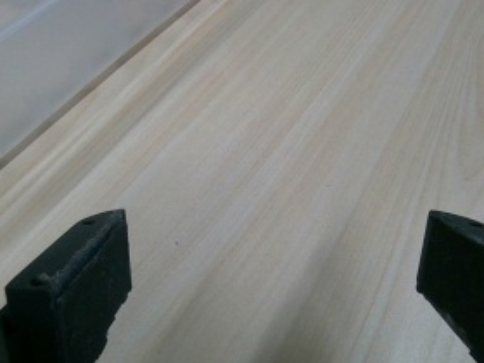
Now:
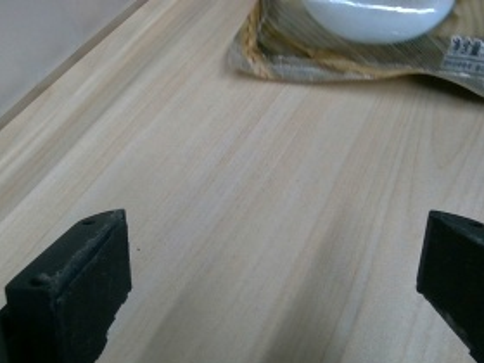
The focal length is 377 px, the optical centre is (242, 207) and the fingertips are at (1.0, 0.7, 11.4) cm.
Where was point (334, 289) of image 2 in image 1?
[361, 290]
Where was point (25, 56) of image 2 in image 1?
[78, 59]
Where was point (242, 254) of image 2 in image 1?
[275, 252]
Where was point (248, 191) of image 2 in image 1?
[280, 193]
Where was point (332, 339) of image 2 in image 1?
[359, 338]
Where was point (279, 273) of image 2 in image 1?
[309, 272]
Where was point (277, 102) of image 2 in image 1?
[309, 111]
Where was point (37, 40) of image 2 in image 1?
[89, 45]
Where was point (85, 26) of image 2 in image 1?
[131, 33]
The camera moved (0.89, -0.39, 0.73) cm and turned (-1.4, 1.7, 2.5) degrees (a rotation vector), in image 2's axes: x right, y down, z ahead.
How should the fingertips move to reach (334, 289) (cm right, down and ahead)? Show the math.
Match in image 1: (361, 290)
Lens distortion: small
Without the rotation = (361, 290) rotated by (1.4, -1.7, -2.5) degrees = (352, 275)
Disparity in x = 352 − 334 = 18 px
Pixels from centre = 352 − 242 = 110 px
Depth = (focal length × move right − pixels from centre × move ahead) / disparity = (377 × 0.89 − 110 × 0.73) / 18 = (335.53 − 80.3) / 18 = 255.23 / 18 = 14.2 cm
Right of the camera = (x − centre x) × depth / focal length = (334 − 242) × 14.2 / 377 = 3.5 cm
Down from the camera = (y − centre y) × depth / focal length = (289 − 207) × 14.2 / 377 = 3.1 cm
From the fingertips = (right, down, depth) − fingertips = (3.5, 3.1, 14.2) − (1.0, 0.7, 11.4) = (2.5, 2.4, 2.8) cm
Would closing now pinch that exact spot? no
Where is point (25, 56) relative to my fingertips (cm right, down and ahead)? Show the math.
Match in image 1: (78, 59)
Lens distortion: small
Without the rotation = (78, 59) rotated by (1.4, -1.7, -2.5) degrees = (56, 54)
Disparity in x = 56 − 25 = 31 px
Pixels from centre = 56 − 242 = -186 px
Depth = (focal length × move right − pixels from centre × move ahead) / disparity = (377 × 0.89 − (-186) × 0.73) / 31 = (335.53 − (-135.78)) / 31 = 471.31 / 31 = 15.2 cm
Right of the camera ≈ -8.9 cm
Down from the camera ≈ -6.2 cm
From the fingertips = (right, down, depth) − fingertips = (-8.9, -6.2, 15.2) − (1.0, 0.7, 11.4) = (-9.9, -6.9, 3.8) cm
Would closing now pinch that exact spot? no
